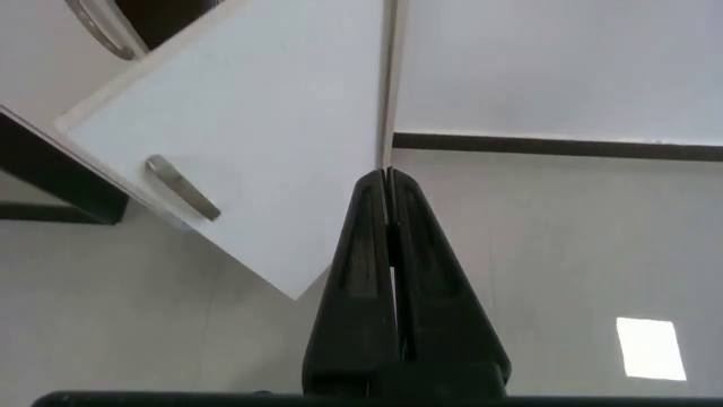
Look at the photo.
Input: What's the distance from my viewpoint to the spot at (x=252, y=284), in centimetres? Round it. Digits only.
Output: 84
